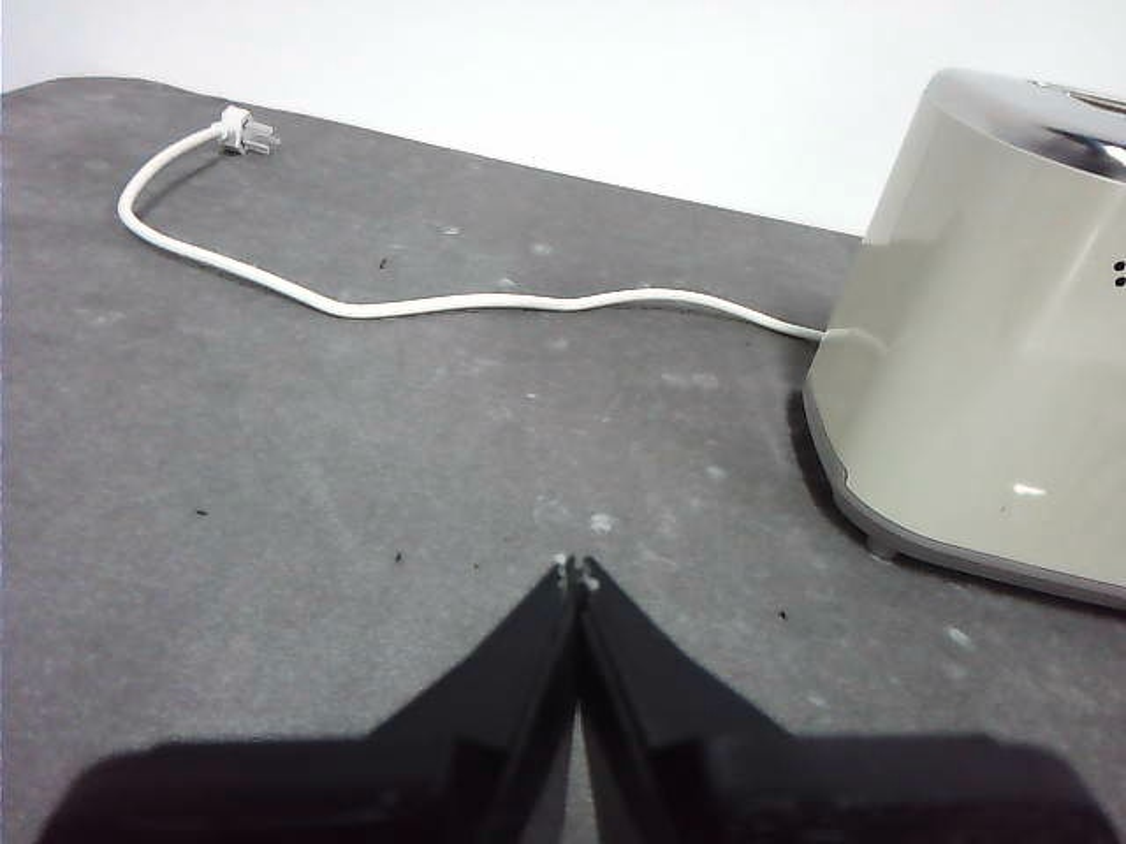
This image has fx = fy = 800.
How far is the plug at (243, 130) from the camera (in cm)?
61.2
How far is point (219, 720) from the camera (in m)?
0.237
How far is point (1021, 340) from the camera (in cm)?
28.1
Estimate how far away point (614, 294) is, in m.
0.524
